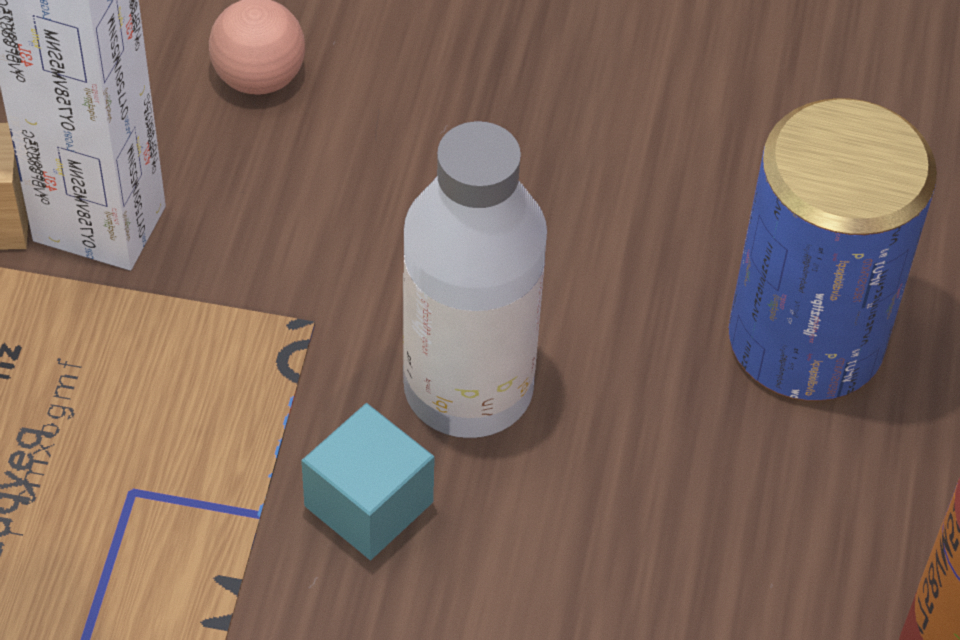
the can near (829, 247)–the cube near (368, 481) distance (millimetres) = 196
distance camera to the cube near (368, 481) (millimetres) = 898
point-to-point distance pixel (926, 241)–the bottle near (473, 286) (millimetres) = 248
